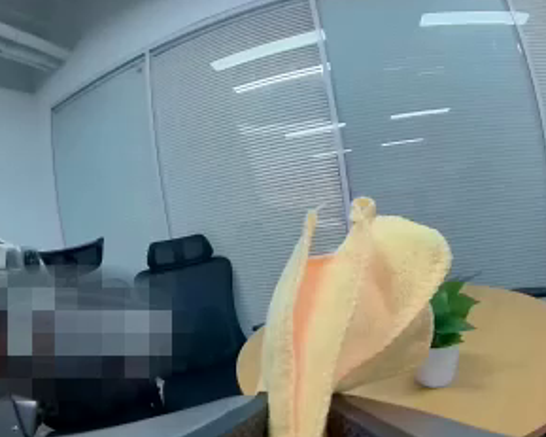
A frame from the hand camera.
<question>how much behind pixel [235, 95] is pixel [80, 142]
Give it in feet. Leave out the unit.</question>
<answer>1.2</answer>
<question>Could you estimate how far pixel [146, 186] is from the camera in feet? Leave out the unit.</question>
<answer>5.9</answer>
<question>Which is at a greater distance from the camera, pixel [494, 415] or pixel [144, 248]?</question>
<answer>pixel [144, 248]</answer>
